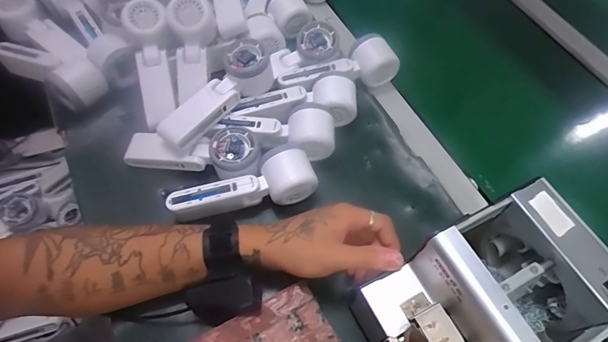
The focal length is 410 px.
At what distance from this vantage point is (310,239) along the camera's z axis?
385mm

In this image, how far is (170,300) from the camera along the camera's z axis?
41.2 cm

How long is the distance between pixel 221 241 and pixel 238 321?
0.077 m

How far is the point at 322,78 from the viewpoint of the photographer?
0.531m

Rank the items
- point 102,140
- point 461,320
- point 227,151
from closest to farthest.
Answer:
point 461,320
point 227,151
point 102,140

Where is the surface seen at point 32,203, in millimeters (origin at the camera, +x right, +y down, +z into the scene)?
(-461, 55, 693)

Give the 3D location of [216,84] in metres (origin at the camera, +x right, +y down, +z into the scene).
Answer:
(-0.106, -0.105, 0.496)

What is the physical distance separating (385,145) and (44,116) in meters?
0.573

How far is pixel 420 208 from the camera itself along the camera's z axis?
496 millimetres

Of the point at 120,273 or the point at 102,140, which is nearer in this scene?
the point at 120,273

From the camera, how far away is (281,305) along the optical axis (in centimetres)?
39.5

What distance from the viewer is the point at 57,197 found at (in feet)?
2.403

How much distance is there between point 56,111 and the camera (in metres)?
0.542

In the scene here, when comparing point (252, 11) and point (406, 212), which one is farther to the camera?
point (252, 11)

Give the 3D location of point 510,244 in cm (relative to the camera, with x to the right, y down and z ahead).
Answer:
(20.0, 7.2, 39.5)

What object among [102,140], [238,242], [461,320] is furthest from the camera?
[102,140]

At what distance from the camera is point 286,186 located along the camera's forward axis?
0.454 metres

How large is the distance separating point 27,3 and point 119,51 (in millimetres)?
148

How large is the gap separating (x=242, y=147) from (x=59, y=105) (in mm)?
267

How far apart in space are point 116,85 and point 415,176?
41.0 centimetres

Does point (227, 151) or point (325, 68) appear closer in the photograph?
point (227, 151)

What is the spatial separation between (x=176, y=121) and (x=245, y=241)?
0.169 metres

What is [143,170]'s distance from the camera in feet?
1.779
